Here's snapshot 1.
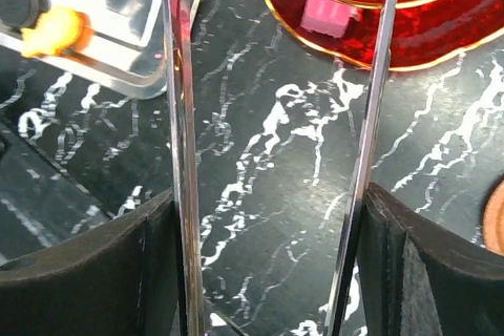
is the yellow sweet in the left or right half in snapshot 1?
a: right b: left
b
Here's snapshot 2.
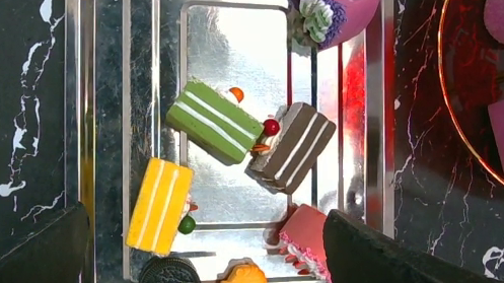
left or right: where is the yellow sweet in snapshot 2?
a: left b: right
a
